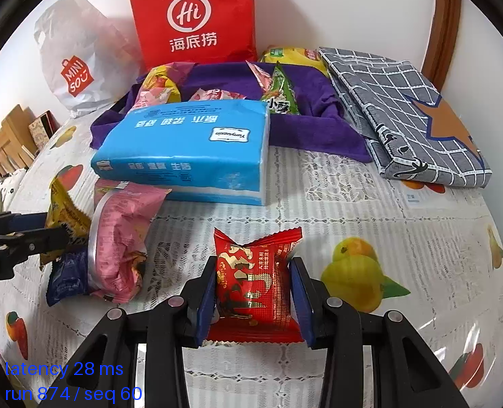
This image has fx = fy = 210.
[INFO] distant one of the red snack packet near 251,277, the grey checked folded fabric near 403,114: the grey checked folded fabric
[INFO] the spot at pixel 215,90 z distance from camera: 26.5 cm
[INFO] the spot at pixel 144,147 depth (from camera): 14.2 cm
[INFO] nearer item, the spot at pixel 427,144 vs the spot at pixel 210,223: the spot at pixel 210,223
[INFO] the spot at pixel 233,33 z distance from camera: 27.6 cm
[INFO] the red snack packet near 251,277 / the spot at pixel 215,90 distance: 26.5 cm
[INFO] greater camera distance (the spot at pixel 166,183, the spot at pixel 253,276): the spot at pixel 166,183
